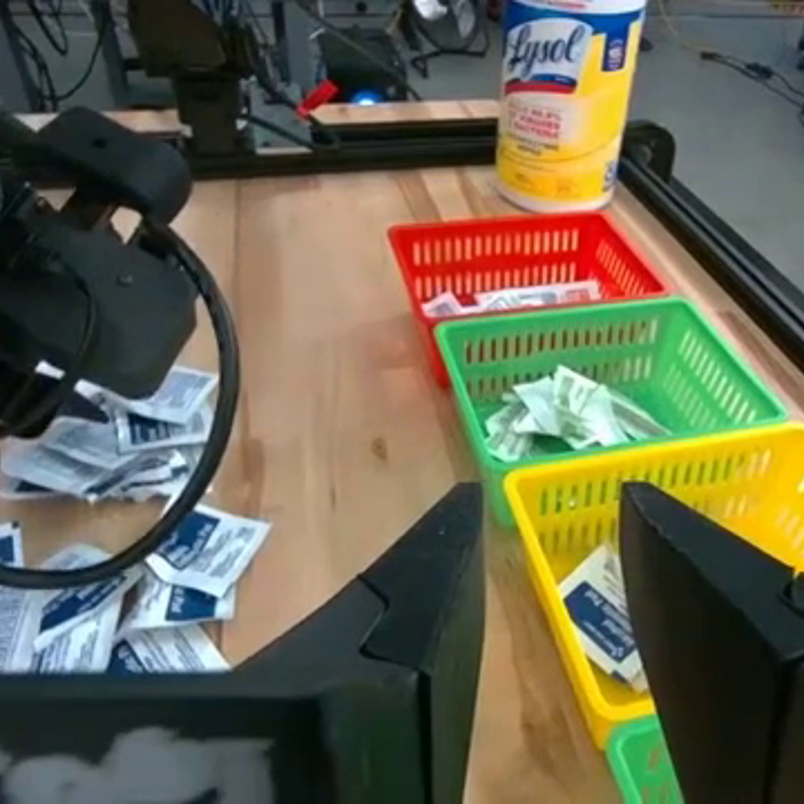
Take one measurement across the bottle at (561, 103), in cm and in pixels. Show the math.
Actual size: about 10.4 cm
Endpoints: (500, 100), (627, 108)
Apparent size = sqrt((627 - 500)^2 + (108 - 100)^2) = 127 px
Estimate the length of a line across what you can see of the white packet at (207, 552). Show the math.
Actual size: about 4.2 cm
Endpoints: (179, 583), (240, 518)
Apparent size = sqrt((240 - 179)^2 + (583 - 518)^2) = 89 px
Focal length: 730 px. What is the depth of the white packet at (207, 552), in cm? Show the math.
Depth = focal length * actual size / apparent size = 730 * 4.2 / 89 = 34.4 cm
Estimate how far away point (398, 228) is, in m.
0.471
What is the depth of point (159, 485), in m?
0.352
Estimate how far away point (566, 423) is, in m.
0.390
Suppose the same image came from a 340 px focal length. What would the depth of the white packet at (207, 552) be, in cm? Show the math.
Depth = focal length * actual size / apparent size = 340 * 4.2 / 89 = 16.0 cm
